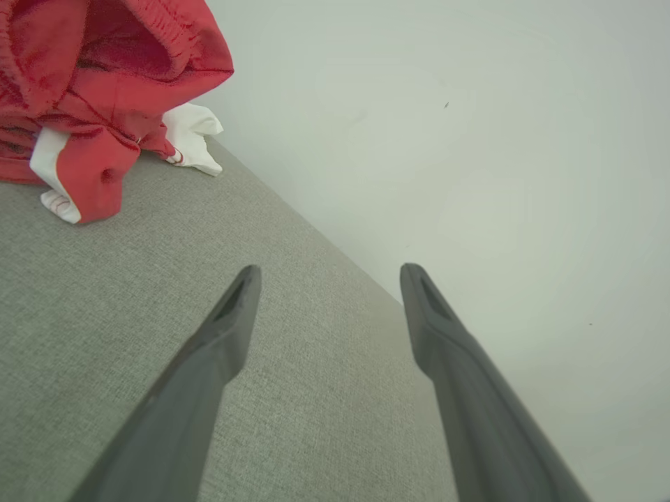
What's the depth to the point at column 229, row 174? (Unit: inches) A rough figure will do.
15 in.
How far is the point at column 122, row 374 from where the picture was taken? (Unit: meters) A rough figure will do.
0.17 m.
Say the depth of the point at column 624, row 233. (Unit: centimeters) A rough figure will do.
62 cm.
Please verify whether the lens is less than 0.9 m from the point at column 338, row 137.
Yes.
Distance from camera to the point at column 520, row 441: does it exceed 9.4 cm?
No.
